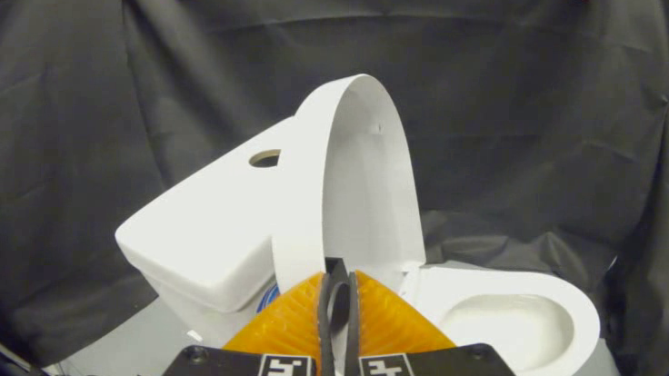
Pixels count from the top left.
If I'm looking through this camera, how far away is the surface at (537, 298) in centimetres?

42.1 centimetres.

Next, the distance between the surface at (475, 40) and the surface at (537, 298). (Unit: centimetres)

75.1 centimetres.

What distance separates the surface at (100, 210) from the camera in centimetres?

80.6 centimetres.

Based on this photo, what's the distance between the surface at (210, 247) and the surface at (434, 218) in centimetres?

102.6 centimetres.

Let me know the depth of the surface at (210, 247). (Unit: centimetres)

17.0 centimetres.

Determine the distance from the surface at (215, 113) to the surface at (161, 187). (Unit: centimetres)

44.5 centimetres.

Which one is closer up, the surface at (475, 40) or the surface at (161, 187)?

The surface at (475, 40).

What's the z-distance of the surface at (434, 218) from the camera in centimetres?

108.1 centimetres.

